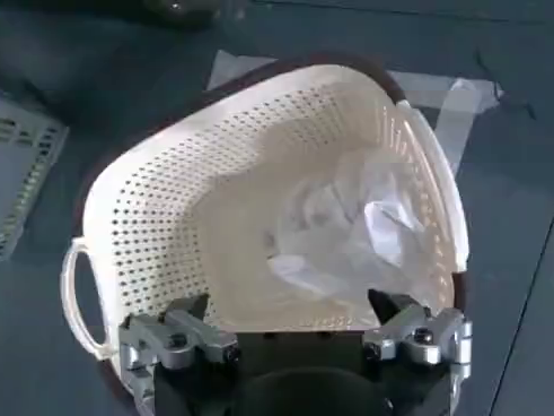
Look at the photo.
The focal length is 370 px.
(1) Quick one: depth of the cream perforated laundry basket seen at (184,181), in centimeters? Answer in a sentence.
Solution: That's 47.1 cm.
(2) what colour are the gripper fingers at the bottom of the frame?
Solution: silver grey and black
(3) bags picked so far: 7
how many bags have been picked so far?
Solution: 7 bags
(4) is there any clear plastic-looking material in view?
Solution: yes, there is
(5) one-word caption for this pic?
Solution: Basket
